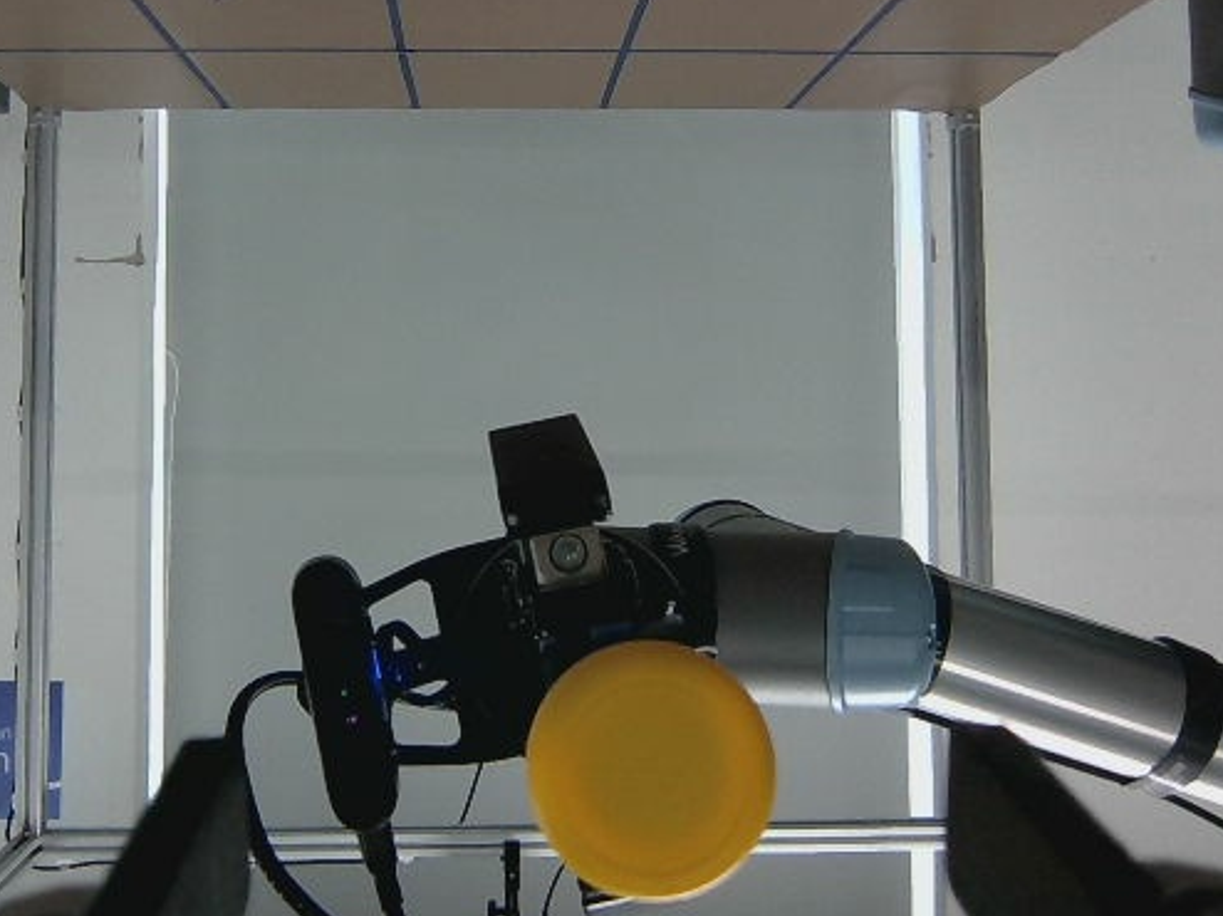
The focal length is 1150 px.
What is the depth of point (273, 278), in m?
2.544
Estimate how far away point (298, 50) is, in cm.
123.5
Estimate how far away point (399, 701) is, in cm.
41.1
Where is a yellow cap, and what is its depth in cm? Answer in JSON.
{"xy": [652, 756], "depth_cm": 19.8}
